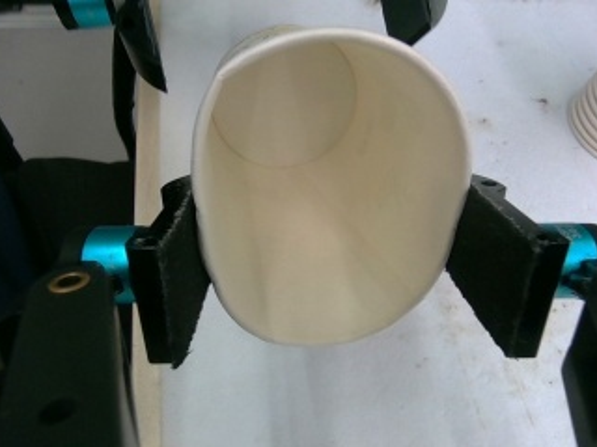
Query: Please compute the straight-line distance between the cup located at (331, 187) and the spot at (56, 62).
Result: 1.317 metres
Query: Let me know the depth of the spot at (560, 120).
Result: 0.271 metres
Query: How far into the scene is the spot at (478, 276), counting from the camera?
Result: 0.091 metres
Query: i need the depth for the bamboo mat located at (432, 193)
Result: not in the image
